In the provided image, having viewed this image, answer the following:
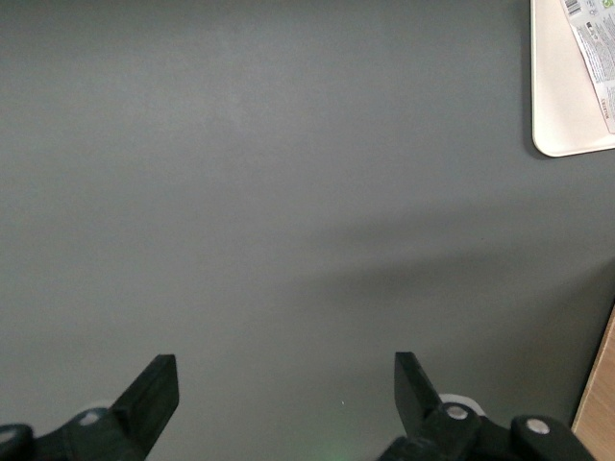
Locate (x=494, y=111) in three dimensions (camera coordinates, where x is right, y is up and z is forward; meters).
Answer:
(0.252, 0.169, 0.506)

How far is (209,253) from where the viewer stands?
0.559 meters

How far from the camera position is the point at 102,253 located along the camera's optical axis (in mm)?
560

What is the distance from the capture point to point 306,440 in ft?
2.114

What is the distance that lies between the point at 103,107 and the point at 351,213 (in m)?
0.374

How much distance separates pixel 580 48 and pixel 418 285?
0.381 meters

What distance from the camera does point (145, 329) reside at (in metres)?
0.593

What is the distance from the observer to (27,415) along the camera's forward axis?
2.084 feet

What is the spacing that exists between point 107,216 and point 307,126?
32.2 cm

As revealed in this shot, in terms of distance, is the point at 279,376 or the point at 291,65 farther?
the point at 279,376

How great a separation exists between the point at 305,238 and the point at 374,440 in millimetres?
382

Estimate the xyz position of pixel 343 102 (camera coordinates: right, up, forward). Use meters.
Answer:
(0.045, 0.181, 0.505)

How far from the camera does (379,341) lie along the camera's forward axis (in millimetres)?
595

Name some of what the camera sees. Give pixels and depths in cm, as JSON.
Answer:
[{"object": "tray", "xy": [562, 115], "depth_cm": 50.3}]

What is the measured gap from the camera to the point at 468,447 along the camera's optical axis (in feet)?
0.298

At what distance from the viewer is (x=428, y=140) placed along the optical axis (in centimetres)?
51.6

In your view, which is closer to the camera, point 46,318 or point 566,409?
point 46,318

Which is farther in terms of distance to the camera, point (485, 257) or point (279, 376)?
point (279, 376)
